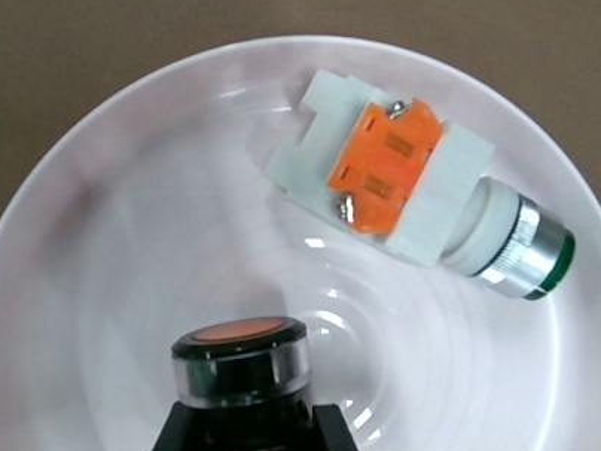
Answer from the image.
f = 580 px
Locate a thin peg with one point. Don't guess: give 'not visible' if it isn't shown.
not visible
What's the depth of pixel x=92, y=279 in this frame (cm)? Roughly is fine. Don't use digits.
Sixteen centimetres
Along the viewing direction, how far away is pixel x=258, y=46 (cm)? Roughly is fine. Don't use digits.
Fifteen centimetres
Locate a plate with one point. Don't guess: give 'not visible' if it isn't shown.
x=42, y=310
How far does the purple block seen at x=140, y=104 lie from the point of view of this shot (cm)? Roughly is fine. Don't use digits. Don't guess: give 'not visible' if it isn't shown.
not visible
How far away does the switch seen at x=240, y=369 sit from the point where this was shot (cm)? Roughly is fine. Don't use digits. Don't guess: give 'not visible' if it isn't shown.
Thirteen centimetres
